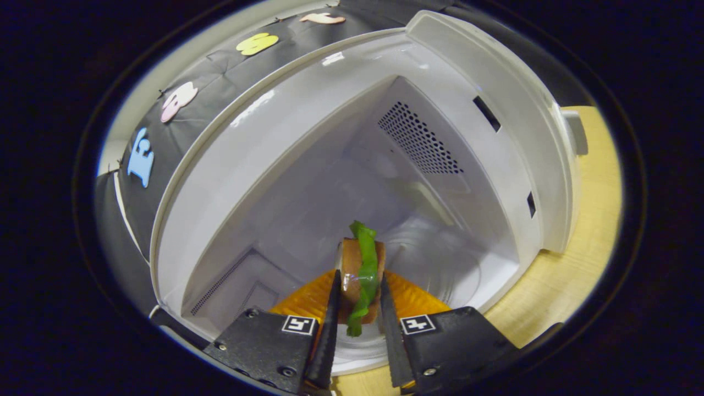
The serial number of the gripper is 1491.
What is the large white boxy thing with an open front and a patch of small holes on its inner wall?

A microwave oven

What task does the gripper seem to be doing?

Moving food into or out of a microwave

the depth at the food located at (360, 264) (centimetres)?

12.5

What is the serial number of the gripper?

1491

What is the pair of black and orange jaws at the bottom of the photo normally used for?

It is used for grasping and holding objects.

